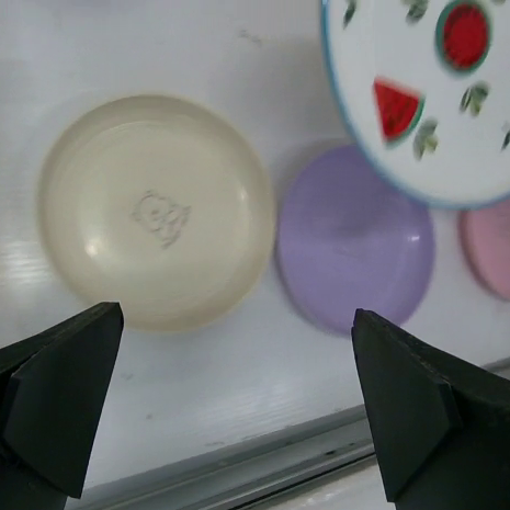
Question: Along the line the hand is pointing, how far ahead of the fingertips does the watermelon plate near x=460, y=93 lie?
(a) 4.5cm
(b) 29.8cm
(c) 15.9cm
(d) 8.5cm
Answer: (c)

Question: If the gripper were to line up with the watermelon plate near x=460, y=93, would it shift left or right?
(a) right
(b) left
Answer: (a)

